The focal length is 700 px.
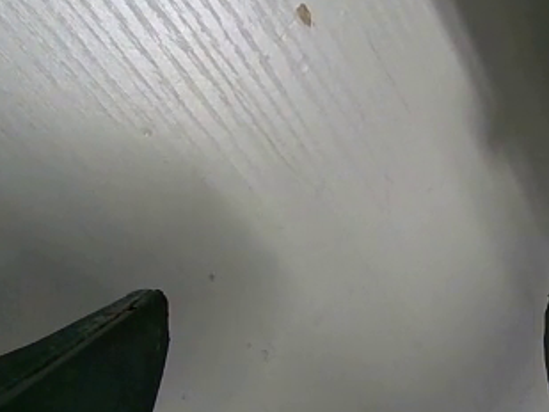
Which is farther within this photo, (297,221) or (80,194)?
(297,221)

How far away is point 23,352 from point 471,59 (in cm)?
17.7

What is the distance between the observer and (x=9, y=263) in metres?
0.182

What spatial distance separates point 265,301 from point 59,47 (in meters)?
0.095

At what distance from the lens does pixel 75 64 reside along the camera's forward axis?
17.7cm

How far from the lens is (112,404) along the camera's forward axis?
0.409 feet

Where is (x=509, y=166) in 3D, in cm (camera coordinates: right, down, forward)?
(8.9, -1.5, 25.7)

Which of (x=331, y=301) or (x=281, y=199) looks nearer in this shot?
(x=281, y=199)

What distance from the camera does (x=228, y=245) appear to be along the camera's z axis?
0.210 metres

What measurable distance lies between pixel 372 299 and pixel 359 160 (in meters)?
0.051

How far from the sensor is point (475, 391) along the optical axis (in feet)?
0.934

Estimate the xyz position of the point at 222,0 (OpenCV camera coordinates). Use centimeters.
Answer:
(-1.3, -5.4, 18.9)

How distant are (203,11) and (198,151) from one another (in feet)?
0.122

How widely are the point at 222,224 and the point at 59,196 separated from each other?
0.150 ft

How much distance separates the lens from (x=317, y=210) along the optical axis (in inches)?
8.71

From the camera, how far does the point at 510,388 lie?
0.296m

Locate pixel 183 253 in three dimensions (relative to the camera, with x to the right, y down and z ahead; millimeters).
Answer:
(-25, 13, 204)

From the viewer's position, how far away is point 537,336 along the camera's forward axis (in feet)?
0.971

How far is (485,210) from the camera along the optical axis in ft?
0.845

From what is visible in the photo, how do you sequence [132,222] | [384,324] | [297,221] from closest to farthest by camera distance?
[132,222] → [297,221] → [384,324]

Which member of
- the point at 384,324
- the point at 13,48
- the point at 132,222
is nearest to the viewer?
the point at 13,48

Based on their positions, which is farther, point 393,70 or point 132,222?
point 393,70

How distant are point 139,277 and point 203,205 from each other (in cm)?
2.7
